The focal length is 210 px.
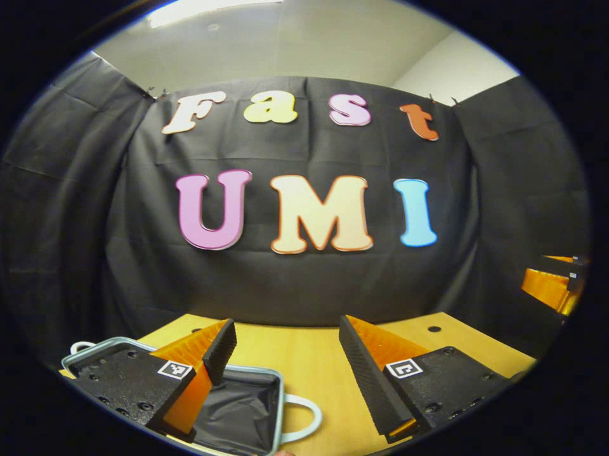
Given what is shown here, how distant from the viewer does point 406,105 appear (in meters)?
0.766

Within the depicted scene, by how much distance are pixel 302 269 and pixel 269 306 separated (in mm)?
195

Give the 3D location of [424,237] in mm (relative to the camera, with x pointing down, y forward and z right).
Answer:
(39, 681, 462)

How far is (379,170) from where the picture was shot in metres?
0.720

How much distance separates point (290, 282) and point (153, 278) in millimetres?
583

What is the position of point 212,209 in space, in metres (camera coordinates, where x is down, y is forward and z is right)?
(-0.077, 0.662, -0.322)

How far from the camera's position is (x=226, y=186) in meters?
0.652

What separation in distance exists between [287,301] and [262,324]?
15.2cm

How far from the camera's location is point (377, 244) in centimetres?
68.2

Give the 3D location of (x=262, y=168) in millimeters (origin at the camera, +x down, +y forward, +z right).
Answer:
(-242, 686, -146)

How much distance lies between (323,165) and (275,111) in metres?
0.364

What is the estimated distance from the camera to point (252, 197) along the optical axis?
26.45 inches

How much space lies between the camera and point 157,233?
0.654 meters

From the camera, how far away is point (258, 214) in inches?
26.28

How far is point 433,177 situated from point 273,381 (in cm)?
94.2

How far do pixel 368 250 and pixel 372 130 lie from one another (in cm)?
56.5

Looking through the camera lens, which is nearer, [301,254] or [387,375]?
[387,375]

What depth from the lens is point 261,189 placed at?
2.223ft

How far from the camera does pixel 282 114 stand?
2.395 ft

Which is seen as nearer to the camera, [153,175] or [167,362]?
[167,362]

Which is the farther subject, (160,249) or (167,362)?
(160,249)
